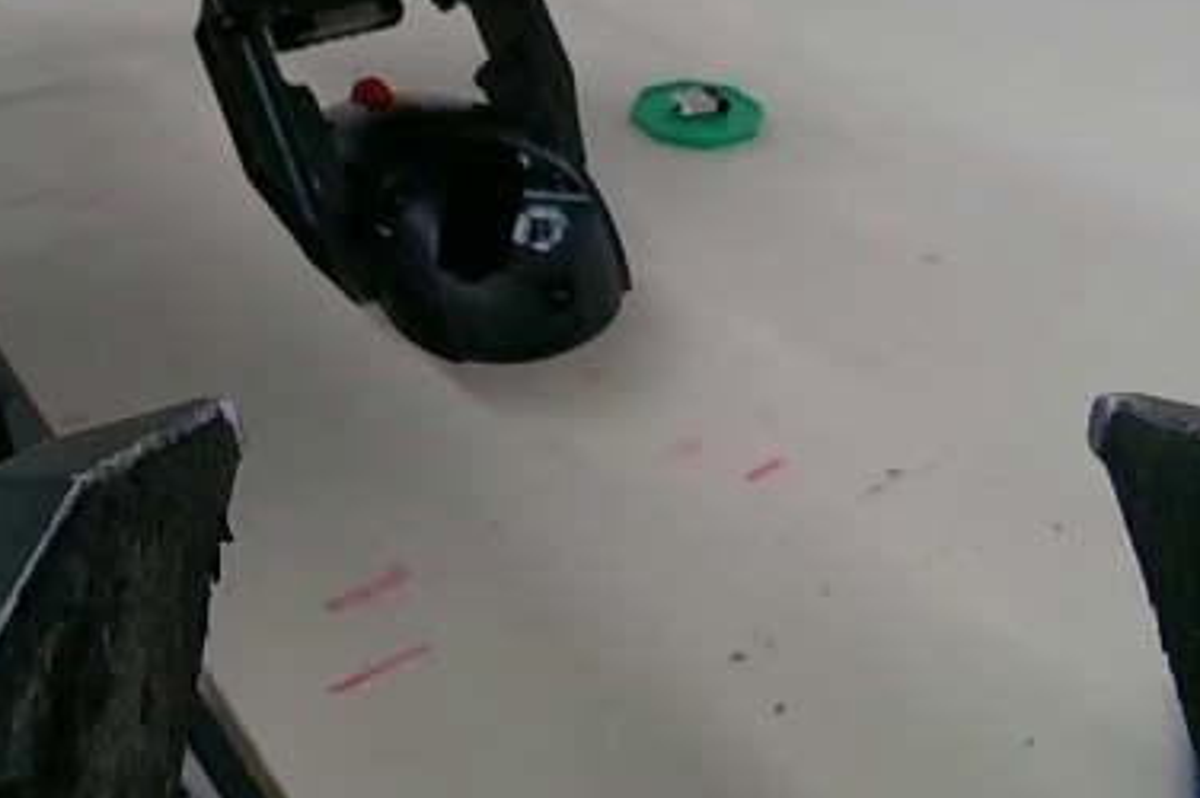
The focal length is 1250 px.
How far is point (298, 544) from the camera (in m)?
0.28
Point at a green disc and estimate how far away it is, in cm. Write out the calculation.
Pixel: (694, 113)
Endpoints: (633, 114), (761, 114)
Size in the image = 761 - 633 = 128 px
True size: about 4.5 cm
Depth = focal length * true size / size in the image = 1250 * 4.5 / 128 = 43.9 cm
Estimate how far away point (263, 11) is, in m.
0.29
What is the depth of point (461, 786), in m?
0.23
